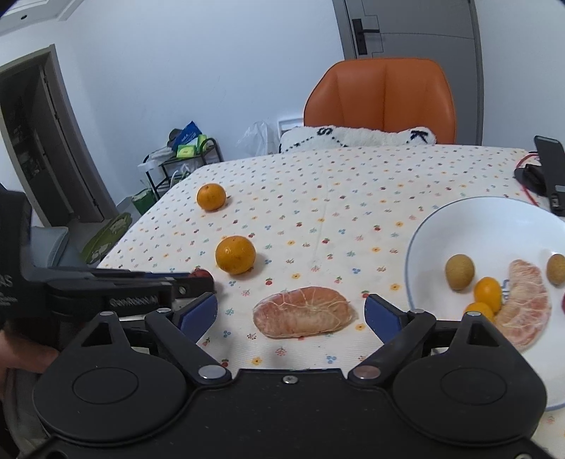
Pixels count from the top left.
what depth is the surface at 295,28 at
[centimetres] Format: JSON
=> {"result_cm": 123.3}
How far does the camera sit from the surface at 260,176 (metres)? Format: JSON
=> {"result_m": 0.441}
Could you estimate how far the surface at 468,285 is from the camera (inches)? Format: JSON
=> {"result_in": 6.6}
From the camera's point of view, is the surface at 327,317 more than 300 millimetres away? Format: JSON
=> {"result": false}
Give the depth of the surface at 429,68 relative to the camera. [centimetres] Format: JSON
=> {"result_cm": 53.3}
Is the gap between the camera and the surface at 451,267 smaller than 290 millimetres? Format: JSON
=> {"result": true}
